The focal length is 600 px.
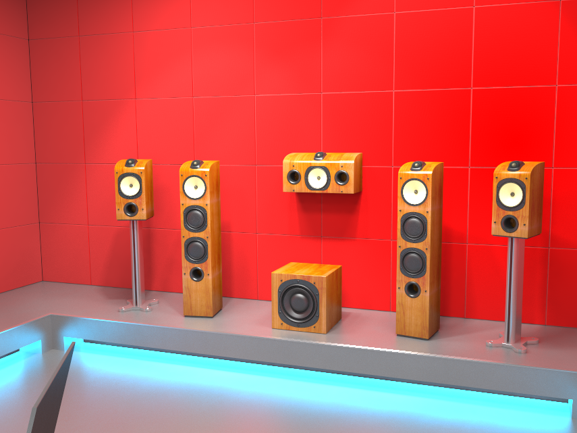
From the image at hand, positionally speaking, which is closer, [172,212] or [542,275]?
[542,275]

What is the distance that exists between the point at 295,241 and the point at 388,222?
0.70m

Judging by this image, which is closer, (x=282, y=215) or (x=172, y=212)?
(x=282, y=215)

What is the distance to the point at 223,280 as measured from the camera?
179 inches

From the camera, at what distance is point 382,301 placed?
163 inches

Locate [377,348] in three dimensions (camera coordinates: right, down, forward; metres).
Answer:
(0.50, 0.75, 3.36)

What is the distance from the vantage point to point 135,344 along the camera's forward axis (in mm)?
3943

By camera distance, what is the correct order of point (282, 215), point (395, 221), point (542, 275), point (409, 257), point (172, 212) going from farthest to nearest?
point (172, 212) → point (282, 215) → point (395, 221) → point (542, 275) → point (409, 257)

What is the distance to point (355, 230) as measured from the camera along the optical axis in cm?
414

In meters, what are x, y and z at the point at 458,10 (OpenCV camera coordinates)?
(1.07, -1.30, 3.74)

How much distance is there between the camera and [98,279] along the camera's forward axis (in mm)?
4972

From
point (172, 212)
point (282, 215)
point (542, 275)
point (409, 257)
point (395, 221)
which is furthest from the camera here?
point (172, 212)

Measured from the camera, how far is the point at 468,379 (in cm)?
319

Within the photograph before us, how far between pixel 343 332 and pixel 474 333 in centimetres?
80

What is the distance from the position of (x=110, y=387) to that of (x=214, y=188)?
139 cm

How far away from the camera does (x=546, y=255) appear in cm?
371

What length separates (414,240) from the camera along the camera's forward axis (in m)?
3.47

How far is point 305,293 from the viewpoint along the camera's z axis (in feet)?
12.0

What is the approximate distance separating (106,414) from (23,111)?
2.84 m

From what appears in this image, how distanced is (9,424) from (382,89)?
115 inches

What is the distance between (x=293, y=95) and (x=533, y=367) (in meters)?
2.33

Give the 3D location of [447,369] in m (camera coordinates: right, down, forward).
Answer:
(0.87, 0.83, 3.22)

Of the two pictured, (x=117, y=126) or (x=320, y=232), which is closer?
(x=320, y=232)
